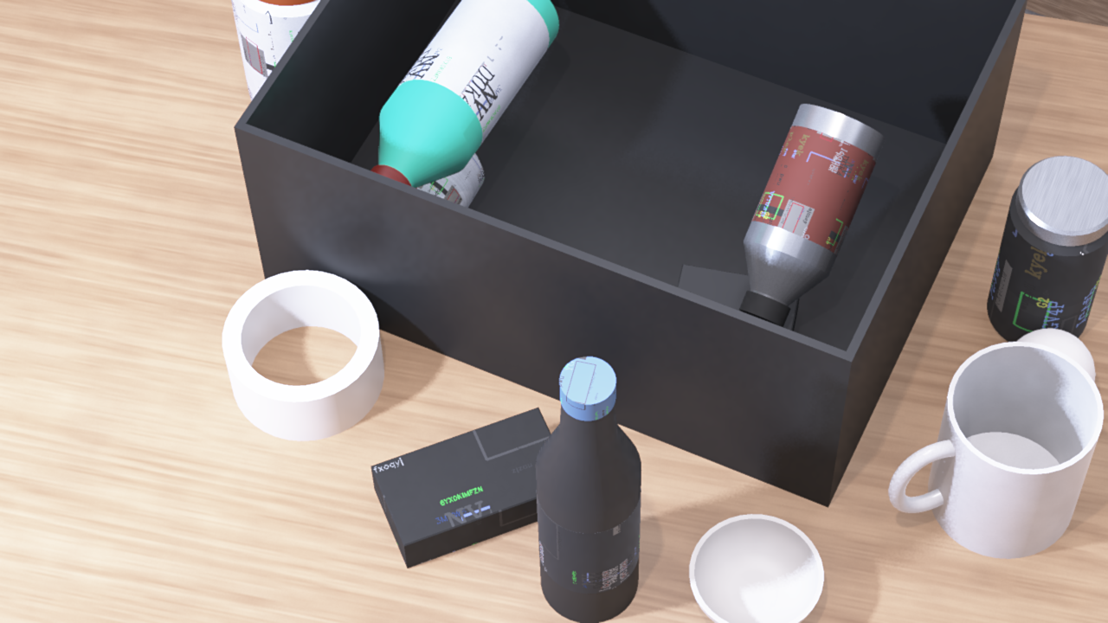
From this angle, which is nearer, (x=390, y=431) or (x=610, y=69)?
(x=390, y=431)

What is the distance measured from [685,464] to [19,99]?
54.5cm

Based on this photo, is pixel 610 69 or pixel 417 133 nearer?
pixel 417 133

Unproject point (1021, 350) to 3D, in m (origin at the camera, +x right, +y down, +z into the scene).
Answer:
(0.279, 0.023, 1.467)

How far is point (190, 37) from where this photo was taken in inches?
68.55

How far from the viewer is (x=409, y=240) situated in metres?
1.496

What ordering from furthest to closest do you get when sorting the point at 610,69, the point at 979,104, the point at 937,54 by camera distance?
the point at 610,69 > the point at 937,54 > the point at 979,104

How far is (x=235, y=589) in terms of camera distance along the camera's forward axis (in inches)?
59.03

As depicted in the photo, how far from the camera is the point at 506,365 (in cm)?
156.4

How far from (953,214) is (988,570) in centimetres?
23.6

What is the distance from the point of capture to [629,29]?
5.679 ft

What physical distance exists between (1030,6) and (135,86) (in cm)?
138.9

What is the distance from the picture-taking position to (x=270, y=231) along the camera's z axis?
156.4cm

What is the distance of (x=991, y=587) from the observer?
1492 millimetres

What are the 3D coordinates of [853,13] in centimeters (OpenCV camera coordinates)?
(19.7, -19.6, 161.0)

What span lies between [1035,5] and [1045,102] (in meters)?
1.145

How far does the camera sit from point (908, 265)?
1461 millimetres
